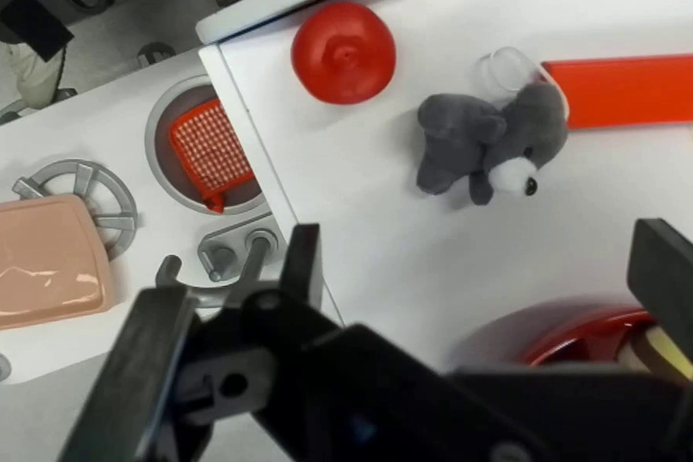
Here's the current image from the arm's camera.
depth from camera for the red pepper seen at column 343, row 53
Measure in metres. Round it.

Approx. 0.21 m

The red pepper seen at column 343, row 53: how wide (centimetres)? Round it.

Approx. 4 cm

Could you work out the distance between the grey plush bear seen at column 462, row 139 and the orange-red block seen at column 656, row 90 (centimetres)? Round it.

Approx. 9 cm

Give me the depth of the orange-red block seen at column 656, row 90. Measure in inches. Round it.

Approx. 10 in

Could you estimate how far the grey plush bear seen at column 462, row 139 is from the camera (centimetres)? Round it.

Approx. 24 cm

